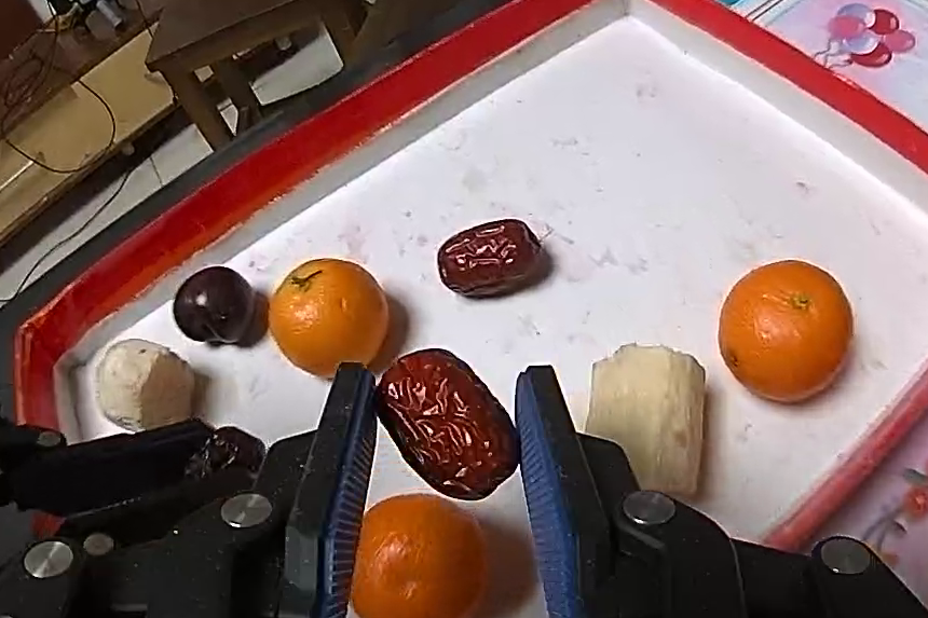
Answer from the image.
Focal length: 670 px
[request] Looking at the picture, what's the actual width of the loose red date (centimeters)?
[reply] 2.3 cm
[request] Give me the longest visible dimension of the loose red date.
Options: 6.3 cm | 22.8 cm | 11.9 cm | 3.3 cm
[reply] 3.3 cm
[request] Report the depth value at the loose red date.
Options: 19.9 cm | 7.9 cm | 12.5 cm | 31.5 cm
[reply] 19.9 cm
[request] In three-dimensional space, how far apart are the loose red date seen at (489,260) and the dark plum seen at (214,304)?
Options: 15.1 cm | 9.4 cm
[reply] 9.4 cm
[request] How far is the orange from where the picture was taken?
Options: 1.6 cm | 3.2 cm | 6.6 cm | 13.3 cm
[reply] 13.3 cm
